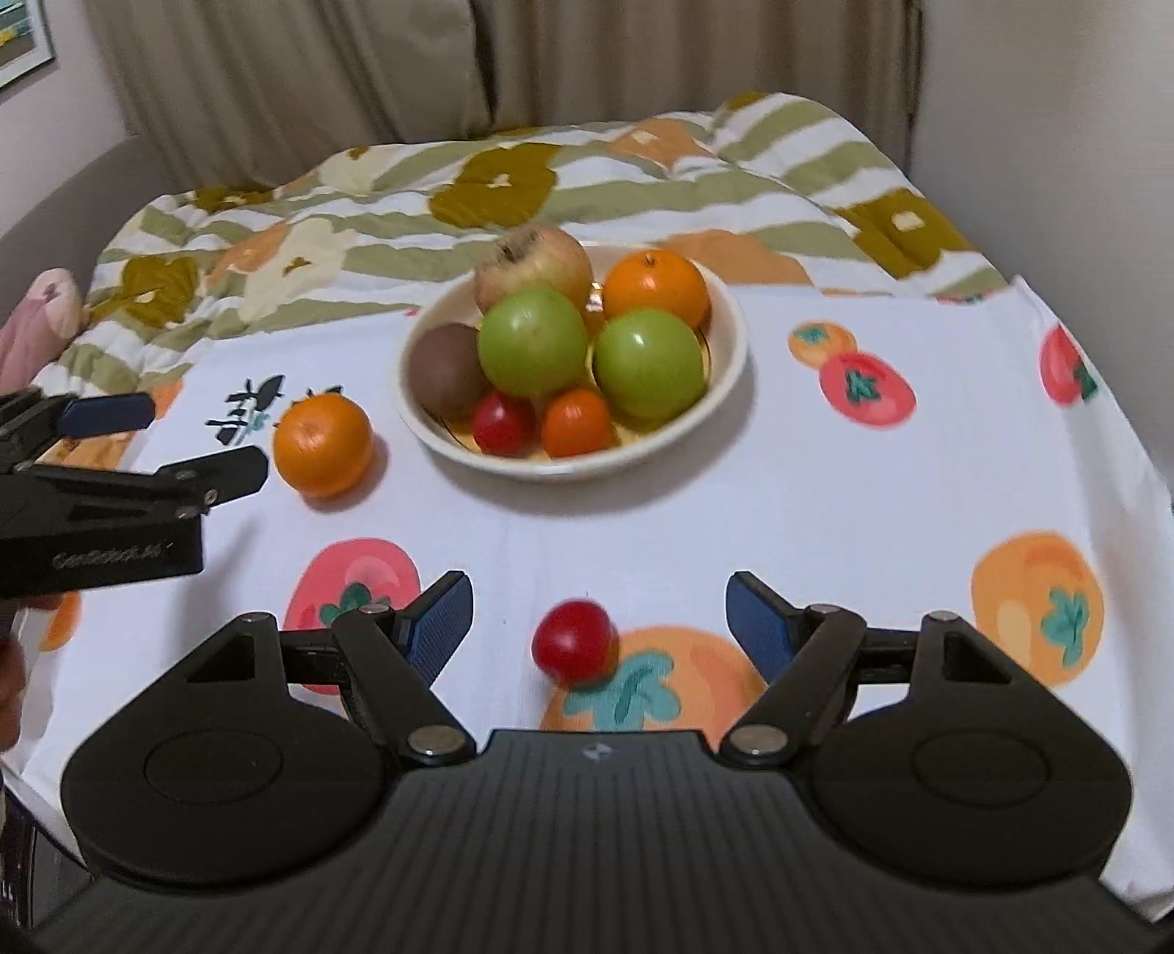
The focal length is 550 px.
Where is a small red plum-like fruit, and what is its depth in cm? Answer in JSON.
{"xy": [574, 641], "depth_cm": 19.7}
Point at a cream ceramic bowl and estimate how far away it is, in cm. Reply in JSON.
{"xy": [723, 368], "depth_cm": 27.9}
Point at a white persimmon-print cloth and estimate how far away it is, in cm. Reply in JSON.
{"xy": [844, 514], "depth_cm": 24.3}
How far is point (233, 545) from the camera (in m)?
0.270
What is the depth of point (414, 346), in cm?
30.1
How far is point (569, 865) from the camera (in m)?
0.039
